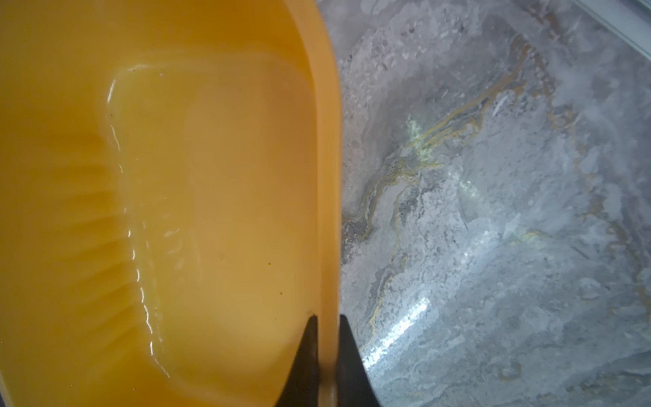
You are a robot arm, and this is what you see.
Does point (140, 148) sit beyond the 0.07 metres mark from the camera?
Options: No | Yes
Yes
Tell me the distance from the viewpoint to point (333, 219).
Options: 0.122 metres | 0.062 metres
0.062 metres
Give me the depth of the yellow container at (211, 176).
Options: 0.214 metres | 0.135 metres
0.135 metres
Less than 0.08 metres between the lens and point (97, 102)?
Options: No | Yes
No
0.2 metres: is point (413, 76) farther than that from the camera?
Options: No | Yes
No
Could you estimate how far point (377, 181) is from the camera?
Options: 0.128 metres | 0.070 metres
0.128 metres
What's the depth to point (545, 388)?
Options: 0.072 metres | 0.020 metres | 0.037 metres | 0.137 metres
0.137 metres
